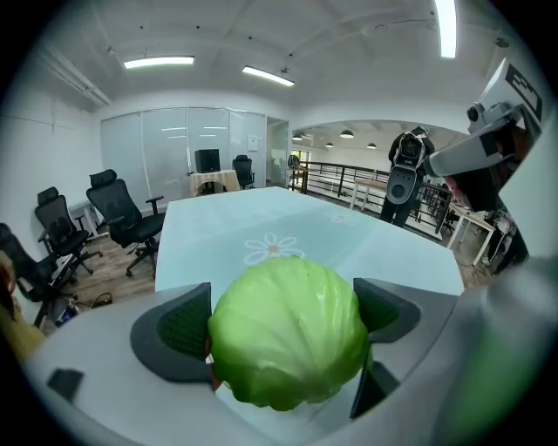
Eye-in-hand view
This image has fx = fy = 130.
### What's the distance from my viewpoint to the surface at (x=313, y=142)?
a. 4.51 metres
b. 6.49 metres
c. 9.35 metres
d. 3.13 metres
a

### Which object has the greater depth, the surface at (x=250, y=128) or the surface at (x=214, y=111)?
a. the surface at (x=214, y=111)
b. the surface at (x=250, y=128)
b

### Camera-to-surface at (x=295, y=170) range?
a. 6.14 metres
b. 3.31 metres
b

